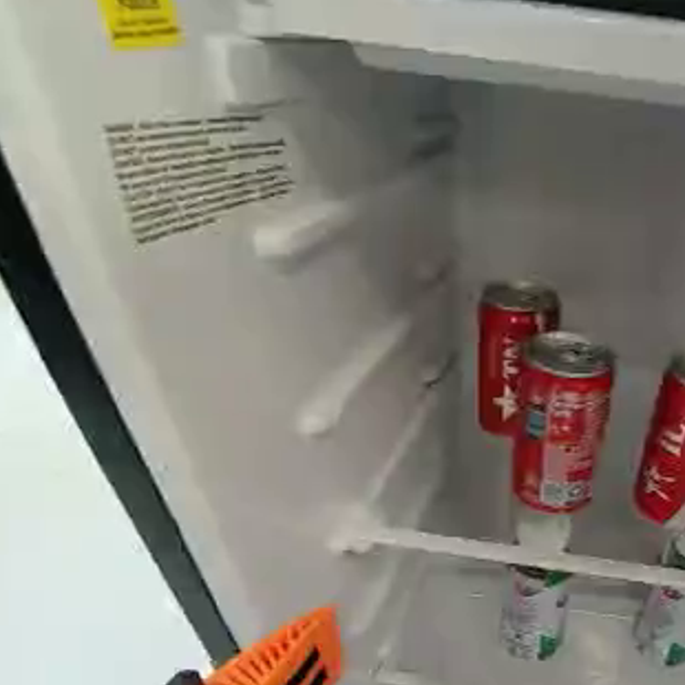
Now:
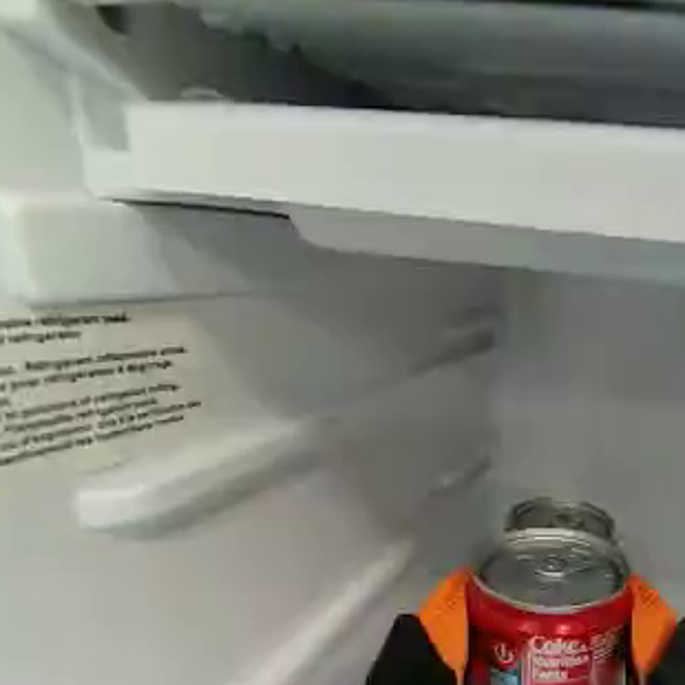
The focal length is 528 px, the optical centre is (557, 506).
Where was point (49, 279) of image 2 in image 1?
[239, 91]
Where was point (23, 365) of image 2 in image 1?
[228, 146]
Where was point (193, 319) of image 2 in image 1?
[286, 120]
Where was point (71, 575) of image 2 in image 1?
[257, 284]
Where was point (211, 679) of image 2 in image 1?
[315, 377]
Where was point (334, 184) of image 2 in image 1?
[405, 34]
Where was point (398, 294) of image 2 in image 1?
[385, 99]
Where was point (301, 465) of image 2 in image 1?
[343, 236]
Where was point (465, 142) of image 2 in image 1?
[479, 15]
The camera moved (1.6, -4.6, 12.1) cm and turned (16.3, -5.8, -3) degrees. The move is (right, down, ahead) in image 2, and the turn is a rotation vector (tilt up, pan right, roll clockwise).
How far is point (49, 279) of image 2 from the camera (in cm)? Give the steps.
Same point in image 1: (239, 91)
Lens distortion: too large to triangulate
Depth: about 10.1 cm
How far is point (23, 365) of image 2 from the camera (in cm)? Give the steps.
Same point in image 1: (228, 146)
Lens distortion: too large to triangulate
Depth: about 10.2 cm
